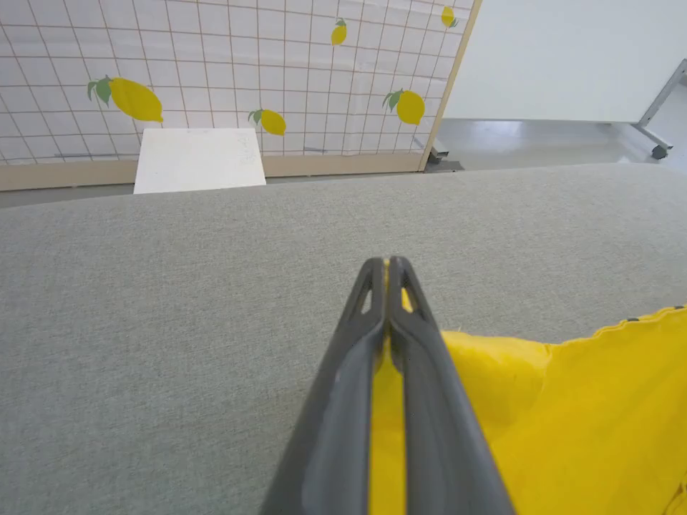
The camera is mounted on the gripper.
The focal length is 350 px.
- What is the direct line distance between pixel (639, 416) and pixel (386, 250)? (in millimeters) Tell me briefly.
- Roughly 209 mm in a straight line.
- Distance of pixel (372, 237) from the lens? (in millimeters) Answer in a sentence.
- Pixel (372, 237) sits about 310 mm away.
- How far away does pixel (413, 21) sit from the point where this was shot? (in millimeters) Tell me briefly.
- Roughly 690 mm.
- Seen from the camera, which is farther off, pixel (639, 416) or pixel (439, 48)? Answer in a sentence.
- The more distant is pixel (439, 48).
